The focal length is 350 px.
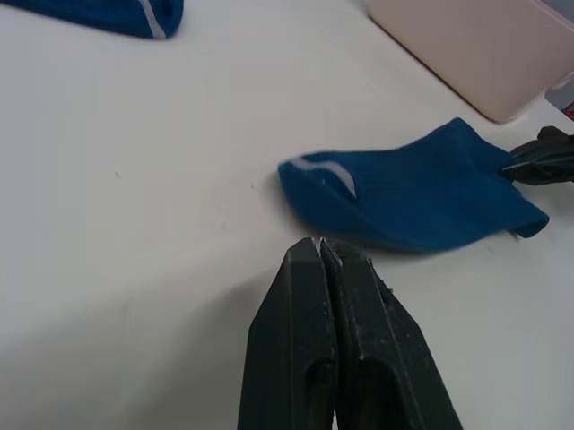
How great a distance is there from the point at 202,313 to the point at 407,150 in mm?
166

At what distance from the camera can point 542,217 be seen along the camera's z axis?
0.735 ft

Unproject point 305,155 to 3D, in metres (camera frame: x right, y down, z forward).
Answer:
(0.009, -0.029, 0.176)

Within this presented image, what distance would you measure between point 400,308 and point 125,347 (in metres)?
0.079

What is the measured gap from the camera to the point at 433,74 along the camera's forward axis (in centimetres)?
40.3

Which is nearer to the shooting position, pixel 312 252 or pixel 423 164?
pixel 312 252

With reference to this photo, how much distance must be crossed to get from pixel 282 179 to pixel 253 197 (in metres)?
0.016

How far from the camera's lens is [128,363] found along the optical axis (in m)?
0.099

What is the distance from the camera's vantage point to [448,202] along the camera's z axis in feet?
0.667

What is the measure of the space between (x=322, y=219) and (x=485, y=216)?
0.119m

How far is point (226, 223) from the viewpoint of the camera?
0.145m

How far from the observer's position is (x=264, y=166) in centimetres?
17.8

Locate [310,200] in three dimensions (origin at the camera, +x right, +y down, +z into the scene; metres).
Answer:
(0.010, -0.006, 0.147)

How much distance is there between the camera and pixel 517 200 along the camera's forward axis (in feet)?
0.736

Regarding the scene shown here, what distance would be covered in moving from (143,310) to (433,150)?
20.2 cm

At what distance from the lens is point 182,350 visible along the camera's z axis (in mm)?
107

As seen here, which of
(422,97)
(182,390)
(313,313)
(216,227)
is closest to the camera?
(313,313)

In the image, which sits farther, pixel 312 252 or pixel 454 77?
pixel 454 77

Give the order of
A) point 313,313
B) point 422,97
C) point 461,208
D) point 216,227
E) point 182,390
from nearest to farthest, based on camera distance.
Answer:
point 313,313 → point 182,390 → point 216,227 → point 461,208 → point 422,97

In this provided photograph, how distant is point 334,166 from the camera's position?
16.2 cm

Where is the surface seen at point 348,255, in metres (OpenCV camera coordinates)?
(0.014, 0.009, 0.080)

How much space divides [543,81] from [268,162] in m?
0.316

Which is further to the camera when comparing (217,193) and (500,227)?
(500,227)
